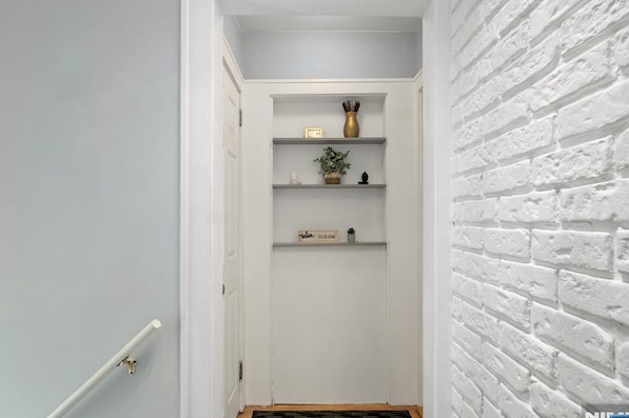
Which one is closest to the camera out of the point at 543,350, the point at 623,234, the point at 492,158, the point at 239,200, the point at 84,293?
the point at 623,234

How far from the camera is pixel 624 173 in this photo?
0.77 m

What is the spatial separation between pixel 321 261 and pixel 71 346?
1785 millimetres

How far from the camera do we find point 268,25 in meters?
2.97

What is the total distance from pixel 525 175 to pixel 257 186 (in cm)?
211

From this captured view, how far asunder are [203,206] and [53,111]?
0.63 meters

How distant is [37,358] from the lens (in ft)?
5.25

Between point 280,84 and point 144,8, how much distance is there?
148cm

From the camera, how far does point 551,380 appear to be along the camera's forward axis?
99 cm

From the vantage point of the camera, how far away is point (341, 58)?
3.07 meters

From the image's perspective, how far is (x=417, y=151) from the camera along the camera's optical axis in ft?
9.80

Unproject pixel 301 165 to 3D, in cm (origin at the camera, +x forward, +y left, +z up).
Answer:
(321, 9, 30)

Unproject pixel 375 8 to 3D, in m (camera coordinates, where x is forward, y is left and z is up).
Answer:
(1.77, -0.24, 0.77)

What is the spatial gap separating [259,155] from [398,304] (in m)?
1.35

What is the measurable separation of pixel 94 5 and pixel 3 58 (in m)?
0.37

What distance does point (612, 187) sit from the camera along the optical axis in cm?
80

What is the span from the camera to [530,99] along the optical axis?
3.53ft

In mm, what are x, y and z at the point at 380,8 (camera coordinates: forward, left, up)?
(1767, -256, 772)

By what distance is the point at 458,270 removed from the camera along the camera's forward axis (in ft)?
5.19

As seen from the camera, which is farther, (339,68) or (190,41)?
(339,68)

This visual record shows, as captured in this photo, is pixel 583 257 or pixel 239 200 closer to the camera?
pixel 583 257

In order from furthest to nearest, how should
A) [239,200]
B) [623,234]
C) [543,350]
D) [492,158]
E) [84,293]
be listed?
[239,200]
[84,293]
[492,158]
[543,350]
[623,234]

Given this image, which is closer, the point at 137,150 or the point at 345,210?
the point at 137,150
